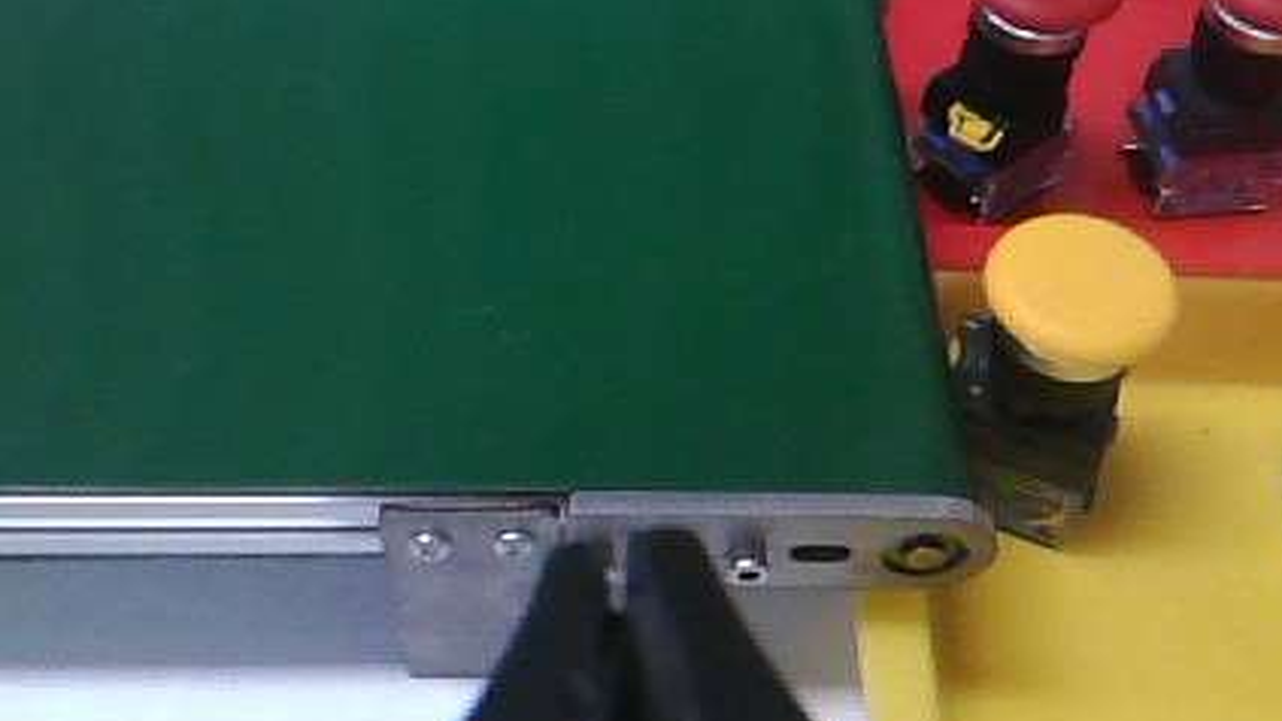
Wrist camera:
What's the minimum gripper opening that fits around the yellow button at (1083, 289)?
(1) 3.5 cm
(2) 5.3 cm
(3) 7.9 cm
1
